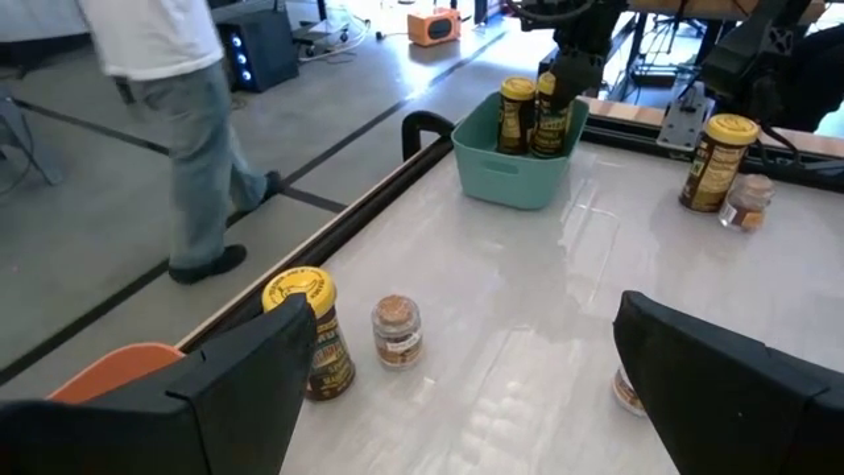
**From the camera's view, which way should the gripper move to reach the yellow lid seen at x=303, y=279: left or right?
1: right 2: left**
2

**If a tag for the gripper must sit beside it facing away from the yellow lid, should it go on the gripper's right or left side?
1: right 2: left**
1

